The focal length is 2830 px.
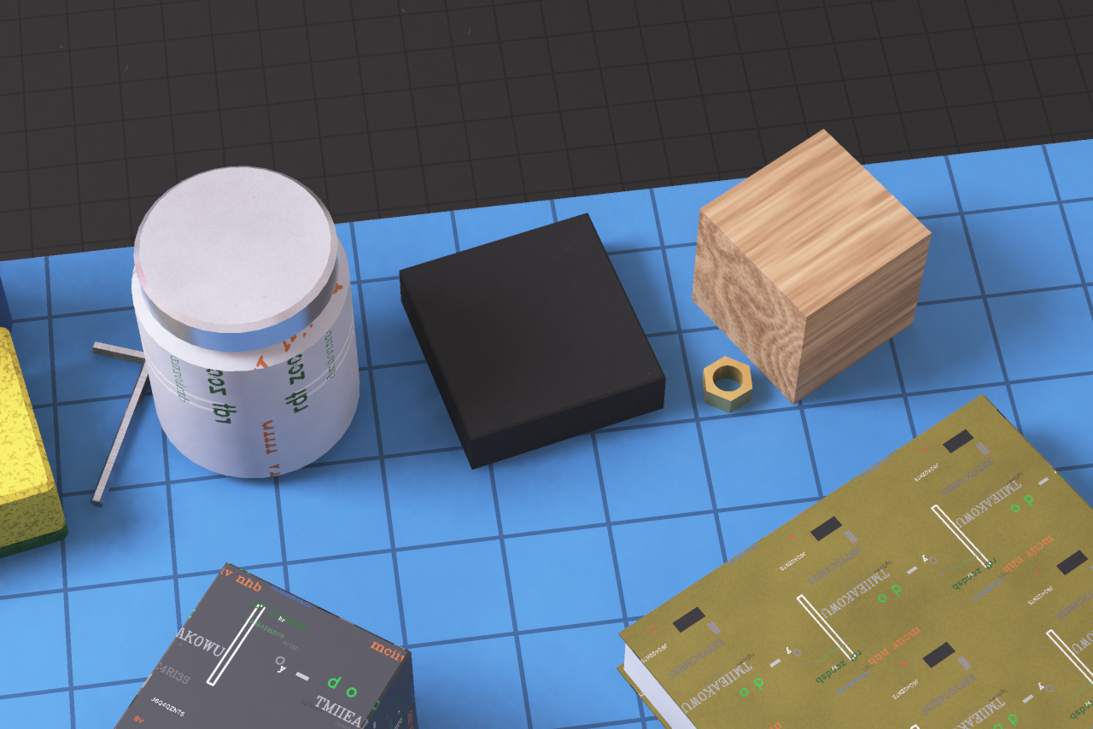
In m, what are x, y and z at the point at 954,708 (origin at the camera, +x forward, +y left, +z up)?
(0.894, -0.129, -0.109)

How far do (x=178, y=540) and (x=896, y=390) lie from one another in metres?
0.254

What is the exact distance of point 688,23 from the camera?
2138mm

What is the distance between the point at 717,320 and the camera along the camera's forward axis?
0.999 m

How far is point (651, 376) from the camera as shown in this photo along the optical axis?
96.5cm

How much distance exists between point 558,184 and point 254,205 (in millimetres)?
1151

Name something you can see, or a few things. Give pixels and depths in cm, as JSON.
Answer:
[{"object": "hex key", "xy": [125, 420], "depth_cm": 97.4}, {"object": "nut", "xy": [728, 372], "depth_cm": 98.7}]

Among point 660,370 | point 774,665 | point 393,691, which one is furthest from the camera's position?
point 660,370

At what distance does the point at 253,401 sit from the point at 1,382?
0.091m

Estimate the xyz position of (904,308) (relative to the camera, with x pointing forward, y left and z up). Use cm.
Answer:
(98.8, -12.5, 2.0)

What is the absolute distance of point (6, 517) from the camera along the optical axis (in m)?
0.929

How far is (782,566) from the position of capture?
0.921 m

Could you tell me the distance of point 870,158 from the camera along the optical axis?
6.795 feet

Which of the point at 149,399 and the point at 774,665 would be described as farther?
the point at 149,399

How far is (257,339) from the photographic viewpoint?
35.20 inches

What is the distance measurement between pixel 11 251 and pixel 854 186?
3.820 feet

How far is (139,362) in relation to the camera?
3.246 ft

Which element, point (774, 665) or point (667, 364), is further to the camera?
point (667, 364)
